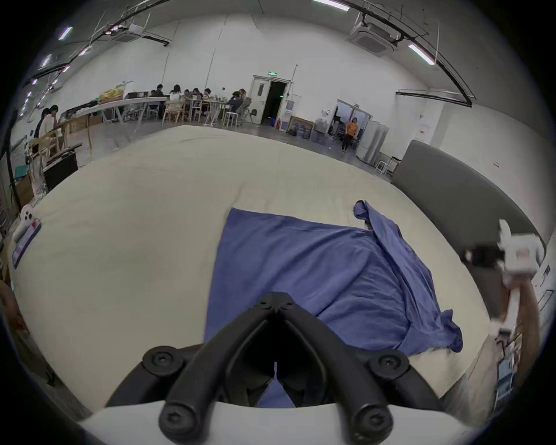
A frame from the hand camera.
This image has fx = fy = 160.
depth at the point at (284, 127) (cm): 609.0
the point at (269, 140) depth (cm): 109.8
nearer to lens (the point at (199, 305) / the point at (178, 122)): point at (199, 305)
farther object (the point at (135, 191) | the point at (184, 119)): point at (184, 119)
